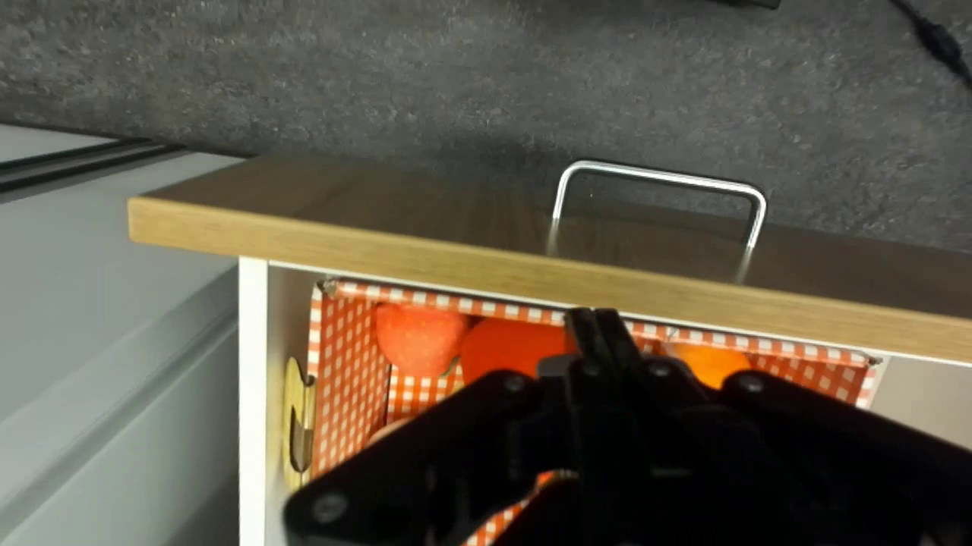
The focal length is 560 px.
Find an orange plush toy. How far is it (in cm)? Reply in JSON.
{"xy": [420, 332], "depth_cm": 30.3}
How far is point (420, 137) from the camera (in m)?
1.04
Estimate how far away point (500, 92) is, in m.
1.00
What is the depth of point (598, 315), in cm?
15.9
